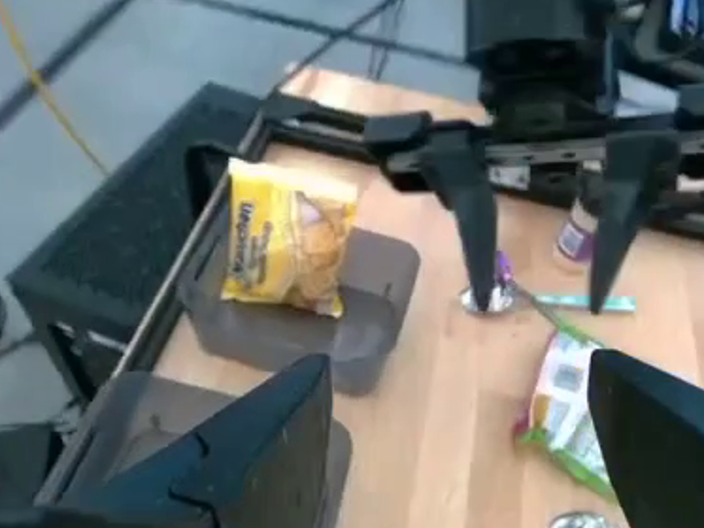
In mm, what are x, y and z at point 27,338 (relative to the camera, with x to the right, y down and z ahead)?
(-773, 178, 1517)

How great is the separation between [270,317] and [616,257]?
0.417 m

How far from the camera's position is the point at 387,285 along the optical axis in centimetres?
63.5

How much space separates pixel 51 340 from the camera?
106.3cm

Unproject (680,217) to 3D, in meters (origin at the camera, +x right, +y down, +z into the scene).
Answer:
(0.413, -0.058, 0.737)

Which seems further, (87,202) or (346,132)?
(87,202)

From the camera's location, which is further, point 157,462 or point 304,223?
point 304,223

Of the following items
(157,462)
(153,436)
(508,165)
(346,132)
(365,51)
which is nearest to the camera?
(157,462)

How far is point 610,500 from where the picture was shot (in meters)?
0.523

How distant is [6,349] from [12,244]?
1.210 ft

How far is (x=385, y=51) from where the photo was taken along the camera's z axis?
2539mm

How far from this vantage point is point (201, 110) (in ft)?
4.082

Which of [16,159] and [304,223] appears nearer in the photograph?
[304,223]

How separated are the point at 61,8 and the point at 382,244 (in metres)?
2.442

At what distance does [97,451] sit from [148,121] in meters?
1.815

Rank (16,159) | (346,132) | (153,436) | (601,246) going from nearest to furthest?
(601,246) → (153,436) → (346,132) → (16,159)

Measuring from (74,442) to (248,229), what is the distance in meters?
0.224

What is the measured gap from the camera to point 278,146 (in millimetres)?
788

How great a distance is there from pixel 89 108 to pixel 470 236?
6.995 feet

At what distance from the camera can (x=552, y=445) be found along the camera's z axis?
0.532 metres

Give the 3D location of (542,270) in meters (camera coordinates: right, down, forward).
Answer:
(0.221, 0.008, 0.694)

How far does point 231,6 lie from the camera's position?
2.628m

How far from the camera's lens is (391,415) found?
56.2 centimetres
